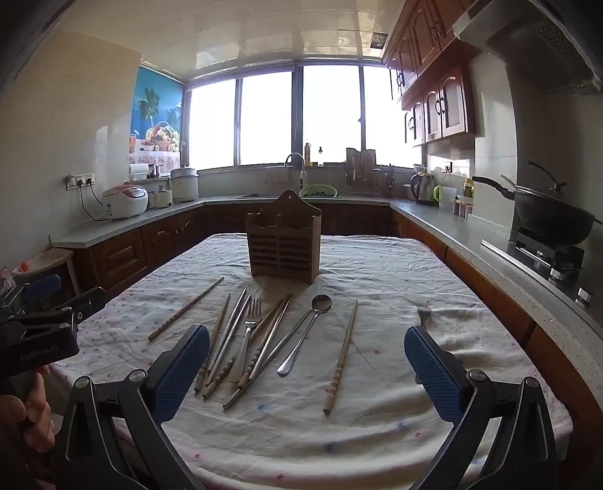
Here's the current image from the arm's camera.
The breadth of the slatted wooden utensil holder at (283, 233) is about 15 cm.
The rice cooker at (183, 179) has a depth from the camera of 169 cm.
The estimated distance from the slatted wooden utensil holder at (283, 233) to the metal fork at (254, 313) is 17 cm.
